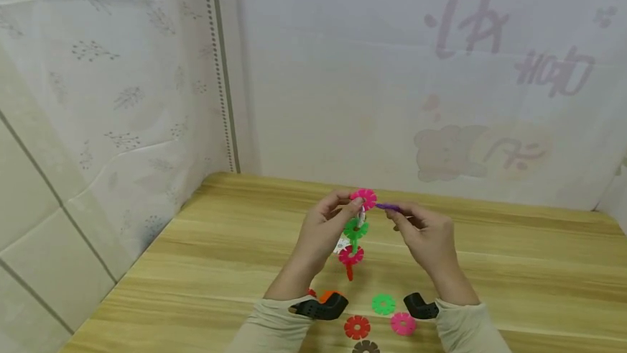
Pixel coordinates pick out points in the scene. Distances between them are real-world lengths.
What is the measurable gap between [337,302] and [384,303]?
0.157 meters

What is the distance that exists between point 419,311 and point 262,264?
0.304 metres

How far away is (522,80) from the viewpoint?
576mm

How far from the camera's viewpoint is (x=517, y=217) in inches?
27.80

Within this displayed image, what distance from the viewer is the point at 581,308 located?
1.734 feet

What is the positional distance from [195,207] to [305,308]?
0.435 m

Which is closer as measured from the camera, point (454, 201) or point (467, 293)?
point (467, 293)

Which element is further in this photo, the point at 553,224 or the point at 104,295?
the point at 553,224

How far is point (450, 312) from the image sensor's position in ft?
1.355

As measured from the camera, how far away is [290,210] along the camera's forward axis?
0.759 metres

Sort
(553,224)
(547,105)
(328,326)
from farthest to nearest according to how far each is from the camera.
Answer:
1. (553,224)
2. (547,105)
3. (328,326)

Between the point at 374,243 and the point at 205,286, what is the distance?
1.146 feet

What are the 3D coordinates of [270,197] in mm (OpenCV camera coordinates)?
(-94, 53, 799)

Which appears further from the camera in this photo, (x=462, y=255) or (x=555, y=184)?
(x=555, y=184)

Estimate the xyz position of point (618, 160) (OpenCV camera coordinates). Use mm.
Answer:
(666, -40, 623)

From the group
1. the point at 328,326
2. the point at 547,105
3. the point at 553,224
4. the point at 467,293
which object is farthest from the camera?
the point at 553,224

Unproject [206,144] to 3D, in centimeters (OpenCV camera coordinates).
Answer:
(-22.7, -7.8, 79.9)

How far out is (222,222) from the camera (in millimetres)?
743

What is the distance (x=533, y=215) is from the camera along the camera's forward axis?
714mm

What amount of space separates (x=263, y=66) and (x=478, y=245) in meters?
0.571

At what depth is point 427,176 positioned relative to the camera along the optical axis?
30.05 inches

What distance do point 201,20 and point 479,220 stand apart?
691 millimetres

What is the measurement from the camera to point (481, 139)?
669 mm
